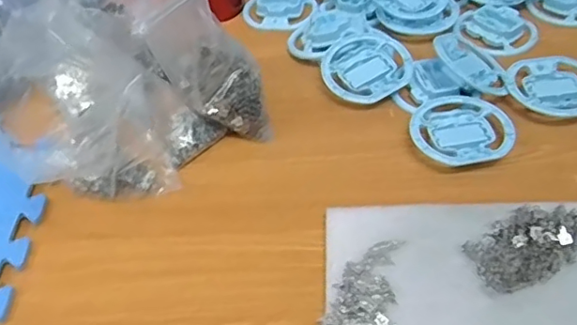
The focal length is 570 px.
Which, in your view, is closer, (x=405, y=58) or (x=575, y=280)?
(x=575, y=280)

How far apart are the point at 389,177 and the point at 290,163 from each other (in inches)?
4.19

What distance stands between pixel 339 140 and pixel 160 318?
276mm

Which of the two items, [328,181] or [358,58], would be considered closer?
[328,181]

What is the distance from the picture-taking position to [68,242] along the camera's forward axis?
0.560 metres

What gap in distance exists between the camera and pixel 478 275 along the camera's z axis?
0.491 metres

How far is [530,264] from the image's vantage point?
1.602 ft

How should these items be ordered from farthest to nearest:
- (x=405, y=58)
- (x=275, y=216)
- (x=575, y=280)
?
(x=405, y=58)
(x=275, y=216)
(x=575, y=280)

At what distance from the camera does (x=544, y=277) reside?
1.580ft

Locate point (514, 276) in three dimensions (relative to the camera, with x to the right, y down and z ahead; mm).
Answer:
(196, 99, 484)

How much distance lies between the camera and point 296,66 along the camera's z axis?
0.739 meters

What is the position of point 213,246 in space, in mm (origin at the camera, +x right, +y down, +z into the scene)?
(-73, 82, 544)

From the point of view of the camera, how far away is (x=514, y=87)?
25.60 inches

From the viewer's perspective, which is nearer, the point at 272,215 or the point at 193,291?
the point at 193,291

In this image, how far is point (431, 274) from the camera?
49.4 cm

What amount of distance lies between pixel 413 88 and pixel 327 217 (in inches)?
8.56

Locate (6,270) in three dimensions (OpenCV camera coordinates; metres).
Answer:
(-0.270, 0.104, 0.536)

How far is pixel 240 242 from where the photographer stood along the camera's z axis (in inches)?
21.46

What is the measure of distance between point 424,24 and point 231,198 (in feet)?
1.185

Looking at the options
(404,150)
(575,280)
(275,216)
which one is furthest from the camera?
(404,150)

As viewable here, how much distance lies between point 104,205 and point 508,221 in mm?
402

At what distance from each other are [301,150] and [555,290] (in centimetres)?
28.8

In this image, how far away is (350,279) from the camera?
1.622 ft
